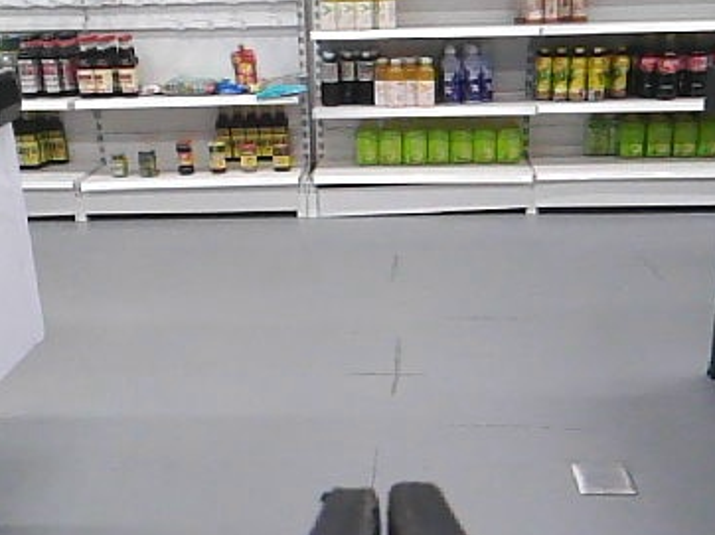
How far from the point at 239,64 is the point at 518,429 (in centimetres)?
254.4

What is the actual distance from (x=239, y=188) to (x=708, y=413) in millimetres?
2311

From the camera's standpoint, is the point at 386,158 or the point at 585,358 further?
the point at 386,158

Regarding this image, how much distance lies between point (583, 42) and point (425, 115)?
2.454 feet

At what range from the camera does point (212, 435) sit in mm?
2249

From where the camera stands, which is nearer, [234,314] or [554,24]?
[234,314]

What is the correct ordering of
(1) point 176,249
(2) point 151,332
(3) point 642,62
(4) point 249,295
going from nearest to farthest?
(2) point 151,332
(4) point 249,295
(1) point 176,249
(3) point 642,62

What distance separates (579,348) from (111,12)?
2640 millimetres

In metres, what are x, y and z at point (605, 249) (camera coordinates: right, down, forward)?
(0.895, -0.063, 3.538)

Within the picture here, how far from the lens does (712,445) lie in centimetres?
212.1

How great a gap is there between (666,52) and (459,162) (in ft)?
3.11

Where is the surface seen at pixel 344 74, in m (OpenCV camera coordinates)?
(-0.056, -0.797, 4.078)

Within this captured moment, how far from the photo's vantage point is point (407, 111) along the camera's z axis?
4004 millimetres

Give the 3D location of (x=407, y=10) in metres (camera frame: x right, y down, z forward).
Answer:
(0.210, -1.083, 4.190)

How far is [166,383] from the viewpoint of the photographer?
253.6cm

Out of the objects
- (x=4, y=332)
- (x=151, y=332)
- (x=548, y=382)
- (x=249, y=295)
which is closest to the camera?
(x=4, y=332)

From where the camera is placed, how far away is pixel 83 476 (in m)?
2.08

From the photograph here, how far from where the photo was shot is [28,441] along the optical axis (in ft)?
7.38

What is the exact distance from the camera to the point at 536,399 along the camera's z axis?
7.757 feet

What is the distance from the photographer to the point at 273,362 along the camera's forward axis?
2640mm

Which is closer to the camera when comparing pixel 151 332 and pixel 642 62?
pixel 151 332

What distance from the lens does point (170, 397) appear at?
2.44 meters

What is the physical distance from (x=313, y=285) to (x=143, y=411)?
3.289 ft
